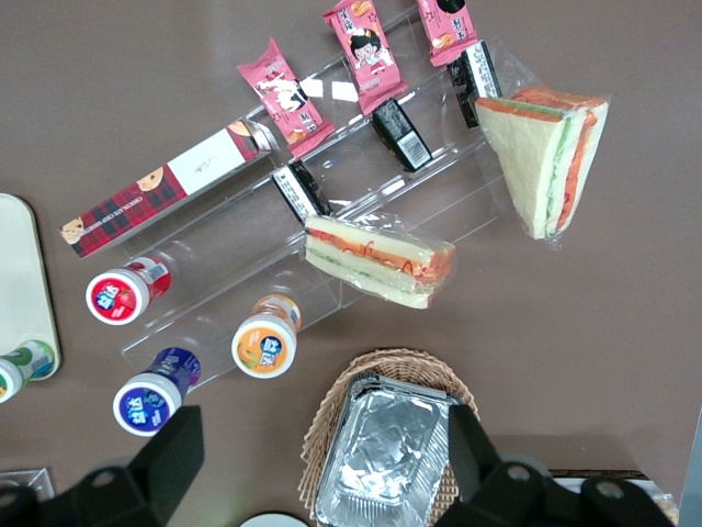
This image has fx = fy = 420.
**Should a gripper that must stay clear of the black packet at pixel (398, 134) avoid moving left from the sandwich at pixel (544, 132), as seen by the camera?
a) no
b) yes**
b

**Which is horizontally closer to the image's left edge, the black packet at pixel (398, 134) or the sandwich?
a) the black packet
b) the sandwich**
a

